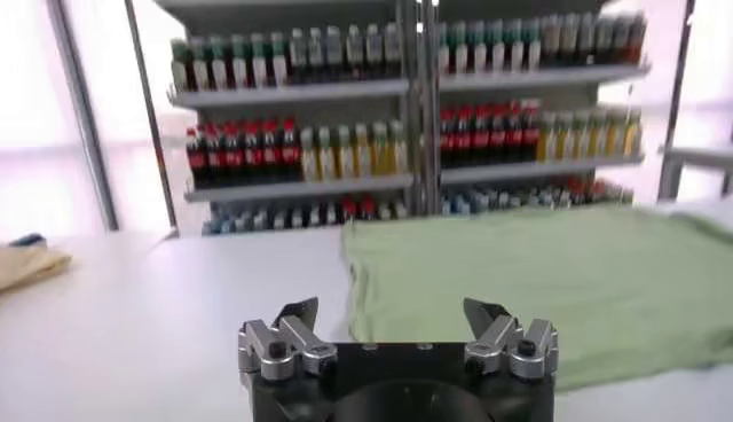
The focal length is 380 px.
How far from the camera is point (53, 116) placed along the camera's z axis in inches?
66.85

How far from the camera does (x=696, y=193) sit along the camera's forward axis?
5.644 ft

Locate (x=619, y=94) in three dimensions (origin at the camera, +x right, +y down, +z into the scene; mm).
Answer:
(1048, -508, 1554)

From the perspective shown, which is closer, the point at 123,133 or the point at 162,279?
the point at 162,279

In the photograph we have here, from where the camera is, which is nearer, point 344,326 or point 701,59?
point 344,326

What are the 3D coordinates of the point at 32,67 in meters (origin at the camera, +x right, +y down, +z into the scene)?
(-1.441, -0.646, 1.617)

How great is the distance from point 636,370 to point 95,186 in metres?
2.188

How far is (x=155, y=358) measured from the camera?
1.069 feet

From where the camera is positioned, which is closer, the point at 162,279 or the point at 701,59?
the point at 162,279

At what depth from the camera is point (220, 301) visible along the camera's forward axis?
0.394 metres

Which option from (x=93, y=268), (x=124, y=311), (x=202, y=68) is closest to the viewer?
(x=124, y=311)

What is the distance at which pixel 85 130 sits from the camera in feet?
5.719

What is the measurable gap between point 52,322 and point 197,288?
150mm

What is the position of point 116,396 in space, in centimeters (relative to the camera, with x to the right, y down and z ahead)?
(-19.6, 13.9, 29.2)

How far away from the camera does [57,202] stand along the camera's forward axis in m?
1.830

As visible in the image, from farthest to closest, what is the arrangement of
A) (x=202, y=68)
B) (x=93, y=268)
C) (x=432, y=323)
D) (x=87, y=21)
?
(x=87, y=21) → (x=202, y=68) → (x=93, y=268) → (x=432, y=323)

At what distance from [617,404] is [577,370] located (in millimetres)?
31

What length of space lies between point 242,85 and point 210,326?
30.18 inches

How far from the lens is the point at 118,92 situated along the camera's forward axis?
5.667ft

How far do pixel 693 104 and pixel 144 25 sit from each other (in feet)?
8.443

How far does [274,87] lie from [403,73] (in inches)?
13.57

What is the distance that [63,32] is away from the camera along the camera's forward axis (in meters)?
1.563

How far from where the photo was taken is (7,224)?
1823 mm
